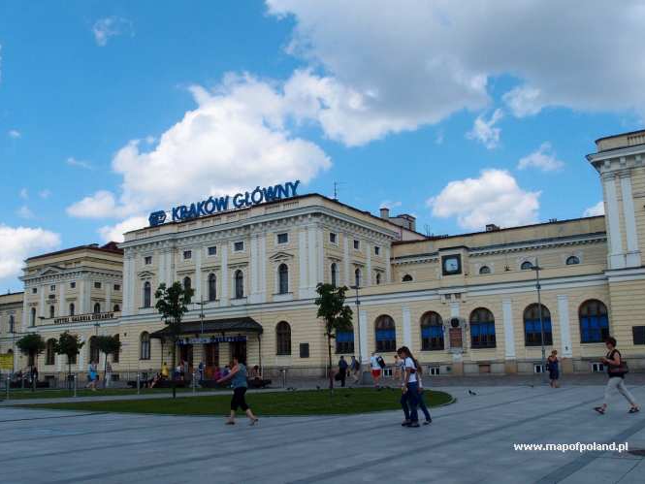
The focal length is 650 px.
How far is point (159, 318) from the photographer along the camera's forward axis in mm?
62503

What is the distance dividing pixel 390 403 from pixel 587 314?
24.4m

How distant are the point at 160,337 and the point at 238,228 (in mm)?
12354

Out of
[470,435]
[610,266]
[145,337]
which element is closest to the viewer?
[470,435]

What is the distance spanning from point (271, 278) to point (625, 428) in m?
43.0

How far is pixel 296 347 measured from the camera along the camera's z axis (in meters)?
53.0

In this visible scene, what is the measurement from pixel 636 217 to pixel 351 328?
21885mm

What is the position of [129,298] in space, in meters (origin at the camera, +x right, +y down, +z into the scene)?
(-19.74, 5.75, 66.18)

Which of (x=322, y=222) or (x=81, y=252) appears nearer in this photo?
(x=322, y=222)

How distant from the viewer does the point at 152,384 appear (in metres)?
45.9

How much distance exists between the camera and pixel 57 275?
79.2m

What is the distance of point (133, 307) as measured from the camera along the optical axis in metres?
65.7

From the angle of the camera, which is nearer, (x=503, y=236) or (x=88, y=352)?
(x=503, y=236)

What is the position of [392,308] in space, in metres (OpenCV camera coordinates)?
(5.39, 5.17, 50.05)

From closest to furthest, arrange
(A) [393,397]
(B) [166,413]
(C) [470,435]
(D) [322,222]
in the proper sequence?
1. (C) [470,435]
2. (B) [166,413]
3. (A) [393,397]
4. (D) [322,222]

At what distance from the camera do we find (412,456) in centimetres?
1152

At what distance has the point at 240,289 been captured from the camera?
58.5 metres

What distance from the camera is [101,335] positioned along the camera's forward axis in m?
68.9

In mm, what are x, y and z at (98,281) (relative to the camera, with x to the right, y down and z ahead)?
(-27004, 4794, 77961)

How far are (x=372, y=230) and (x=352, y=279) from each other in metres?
6.20

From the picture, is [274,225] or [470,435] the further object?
[274,225]

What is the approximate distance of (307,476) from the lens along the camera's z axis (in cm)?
992

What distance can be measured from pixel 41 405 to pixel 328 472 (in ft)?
68.8
